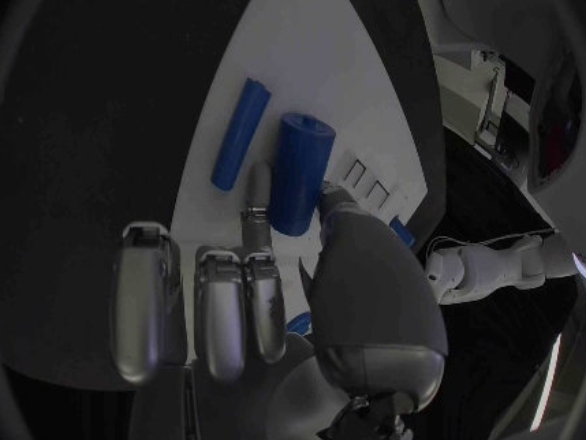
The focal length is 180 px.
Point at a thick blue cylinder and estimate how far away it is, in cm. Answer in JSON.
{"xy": [301, 172], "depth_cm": 10.4}
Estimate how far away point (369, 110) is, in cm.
13.7
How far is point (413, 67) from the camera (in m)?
0.13
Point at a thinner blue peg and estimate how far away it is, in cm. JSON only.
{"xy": [241, 134], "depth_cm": 9.0}
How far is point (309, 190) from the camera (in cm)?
11.0
